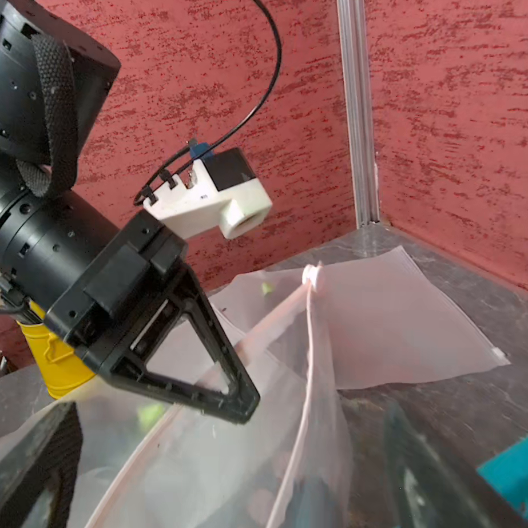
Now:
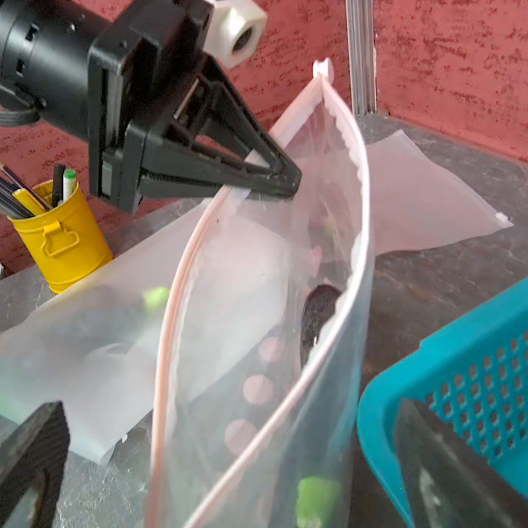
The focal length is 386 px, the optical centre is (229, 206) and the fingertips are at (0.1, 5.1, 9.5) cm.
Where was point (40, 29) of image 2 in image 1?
[46, 231]
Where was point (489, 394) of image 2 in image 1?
out of view
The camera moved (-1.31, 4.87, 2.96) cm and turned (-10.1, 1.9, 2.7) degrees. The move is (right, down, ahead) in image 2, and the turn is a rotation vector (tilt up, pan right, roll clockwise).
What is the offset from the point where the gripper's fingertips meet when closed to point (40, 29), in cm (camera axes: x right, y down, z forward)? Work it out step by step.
Match in image 1: (46, 231)
Lens distortion: small, but non-square pixels can throw off triangulation
Depth by eye ≈ 16.6 cm
Right of the camera ≈ -8.2 cm
Down from the camera ≈ -7.1 cm
From the fingertips = (right, down, depth) − fingertips = (-8.2, -7.1, 16.6) − (0.1, 5.1, 9.5) = (-8.3, -12.2, 7.1) cm
Between the fingers? no
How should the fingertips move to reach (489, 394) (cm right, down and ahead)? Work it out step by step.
Match in image 1: out of view, so can't triangulate
Depth by eye ≈ 23.2 cm
Right of the camera ≈ 15.7 cm
Down from the camera ≈ 10.6 cm
From the fingertips = (right, down, depth) − fingertips = (15.7, 10.6, 23.2) − (0.1, 5.1, 9.5) = (15.6, 5.5, 13.7) cm
Between the fingers? no
